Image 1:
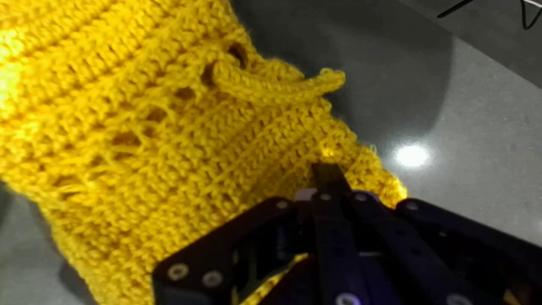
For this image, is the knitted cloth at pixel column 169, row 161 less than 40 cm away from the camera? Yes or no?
Yes
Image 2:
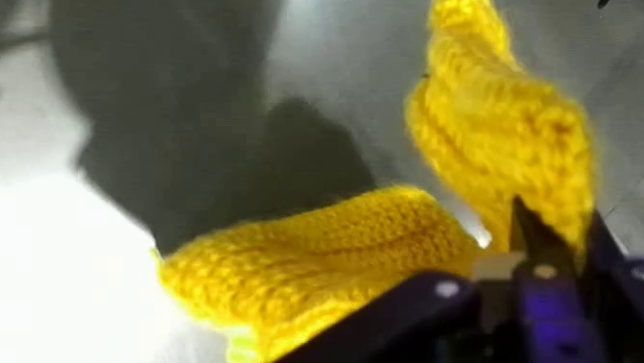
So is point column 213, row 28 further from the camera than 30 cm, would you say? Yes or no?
Yes
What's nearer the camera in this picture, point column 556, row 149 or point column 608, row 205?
Point column 556, row 149
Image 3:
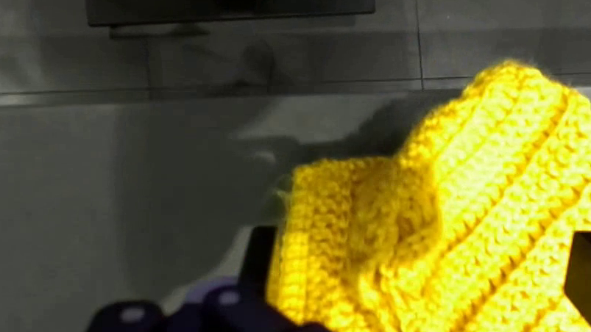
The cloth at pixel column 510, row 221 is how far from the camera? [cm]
23 cm
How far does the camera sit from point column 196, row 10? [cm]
109 cm
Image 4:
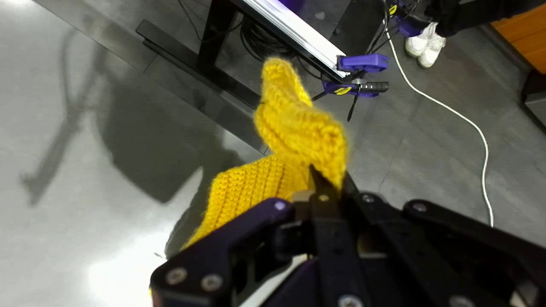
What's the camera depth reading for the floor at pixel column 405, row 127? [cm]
165 cm
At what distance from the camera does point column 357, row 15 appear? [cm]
59 cm
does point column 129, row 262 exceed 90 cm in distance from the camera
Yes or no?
No
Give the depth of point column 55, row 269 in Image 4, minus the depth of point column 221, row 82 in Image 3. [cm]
-80 cm
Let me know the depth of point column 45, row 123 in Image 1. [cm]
14 cm
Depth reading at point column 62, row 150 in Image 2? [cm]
36 cm
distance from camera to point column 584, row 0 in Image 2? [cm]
144 cm
